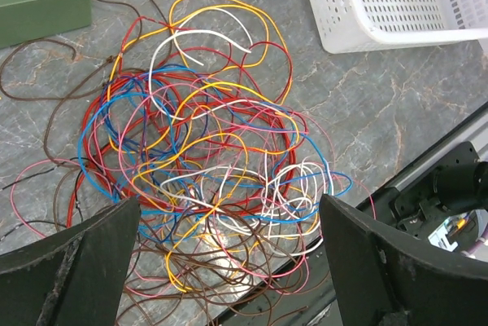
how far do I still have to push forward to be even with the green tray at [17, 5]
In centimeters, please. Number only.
17.7
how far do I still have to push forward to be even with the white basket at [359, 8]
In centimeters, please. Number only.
24.4
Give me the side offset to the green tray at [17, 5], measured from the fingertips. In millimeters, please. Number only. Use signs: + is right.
-169
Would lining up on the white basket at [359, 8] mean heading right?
Yep.
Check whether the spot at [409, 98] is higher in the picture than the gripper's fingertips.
Yep.
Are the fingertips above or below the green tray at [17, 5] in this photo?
Below.
